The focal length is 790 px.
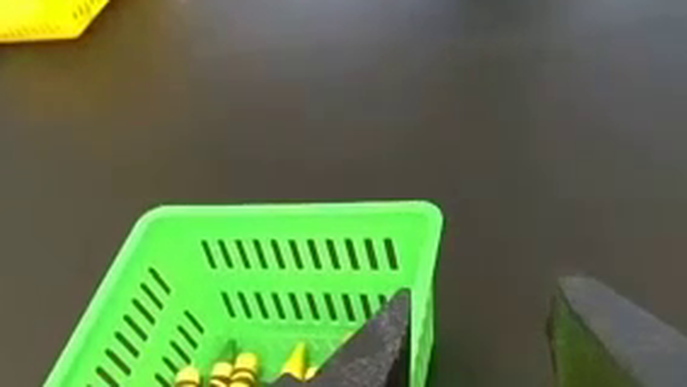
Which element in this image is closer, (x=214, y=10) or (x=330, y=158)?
(x=330, y=158)

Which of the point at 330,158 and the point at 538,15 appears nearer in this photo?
the point at 330,158

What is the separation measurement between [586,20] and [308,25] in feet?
0.543

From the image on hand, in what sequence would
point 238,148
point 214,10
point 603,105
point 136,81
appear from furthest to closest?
1. point 214,10
2. point 136,81
3. point 238,148
4. point 603,105

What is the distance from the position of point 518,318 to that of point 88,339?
14.7 centimetres

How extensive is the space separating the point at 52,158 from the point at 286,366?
23.3cm

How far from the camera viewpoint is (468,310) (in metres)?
0.291

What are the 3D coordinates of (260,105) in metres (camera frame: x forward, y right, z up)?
(0.427, -0.045, 0.048)

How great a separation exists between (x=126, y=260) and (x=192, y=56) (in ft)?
0.783

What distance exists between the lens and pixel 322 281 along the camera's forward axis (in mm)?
279

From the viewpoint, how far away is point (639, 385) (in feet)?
0.231

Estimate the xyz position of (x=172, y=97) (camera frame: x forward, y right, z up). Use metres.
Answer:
(0.457, -0.098, 0.055)

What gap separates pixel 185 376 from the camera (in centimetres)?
28.2

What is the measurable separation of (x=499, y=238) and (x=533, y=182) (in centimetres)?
3.4

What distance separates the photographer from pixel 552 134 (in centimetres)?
34.9

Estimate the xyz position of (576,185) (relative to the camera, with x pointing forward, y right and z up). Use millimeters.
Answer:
(323, 98, 4)

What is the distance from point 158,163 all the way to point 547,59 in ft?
0.679

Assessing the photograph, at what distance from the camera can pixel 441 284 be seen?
30.5 centimetres

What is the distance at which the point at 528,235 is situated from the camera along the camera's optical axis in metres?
0.310

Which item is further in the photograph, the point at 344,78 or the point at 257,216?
the point at 344,78

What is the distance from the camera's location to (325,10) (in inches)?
19.09

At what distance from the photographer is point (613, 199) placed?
31.2cm

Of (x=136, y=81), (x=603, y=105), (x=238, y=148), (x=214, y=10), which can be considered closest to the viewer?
(x=603, y=105)
